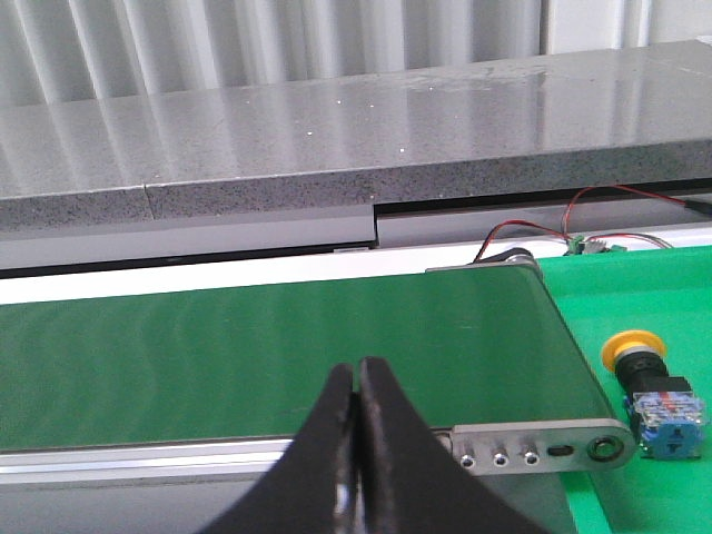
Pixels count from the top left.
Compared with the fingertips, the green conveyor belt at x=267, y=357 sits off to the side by 2.1 in to the left.
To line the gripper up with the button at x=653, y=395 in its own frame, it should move 6.7 in to the right and 4.5 in down.
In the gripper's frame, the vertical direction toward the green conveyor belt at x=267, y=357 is down.
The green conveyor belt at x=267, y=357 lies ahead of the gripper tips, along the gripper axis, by 7.1 in.
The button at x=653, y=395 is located 10.4 in from the end effector's fingertips.
